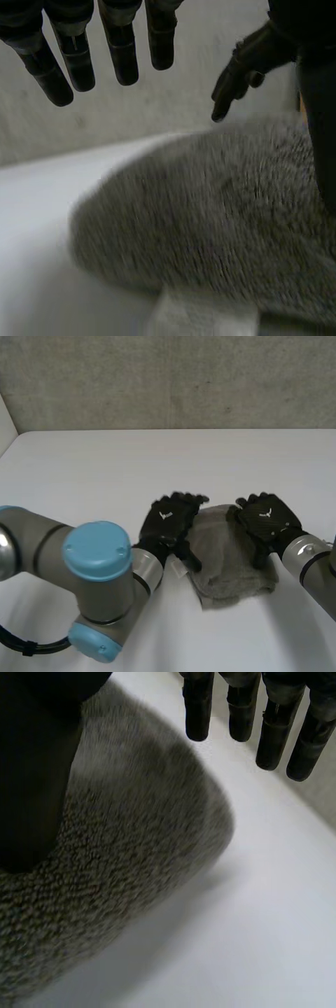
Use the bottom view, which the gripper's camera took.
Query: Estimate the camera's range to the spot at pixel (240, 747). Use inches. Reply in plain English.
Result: 25.3 in, roughly.
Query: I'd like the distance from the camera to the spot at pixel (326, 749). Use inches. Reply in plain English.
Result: 22.3 in or so.
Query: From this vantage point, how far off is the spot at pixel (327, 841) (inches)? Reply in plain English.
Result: 20.5 in or so.
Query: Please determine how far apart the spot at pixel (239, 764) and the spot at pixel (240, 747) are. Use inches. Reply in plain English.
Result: The distance is about 4.1 in.
